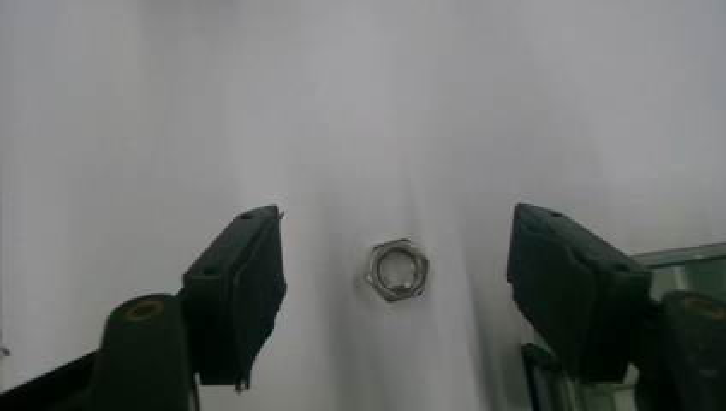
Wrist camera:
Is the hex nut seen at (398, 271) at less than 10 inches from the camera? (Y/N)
Y.
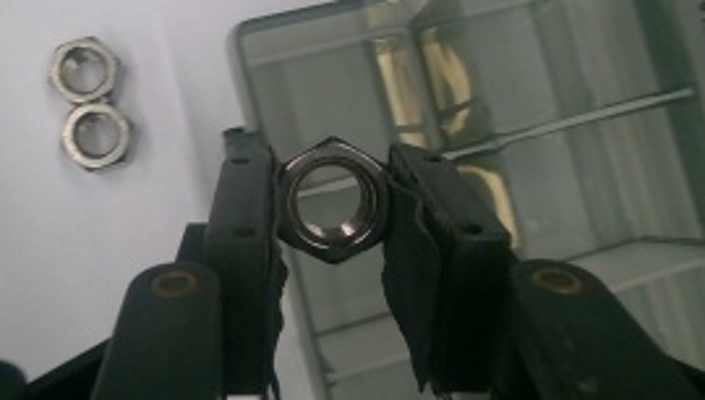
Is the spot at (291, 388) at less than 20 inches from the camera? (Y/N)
Y.
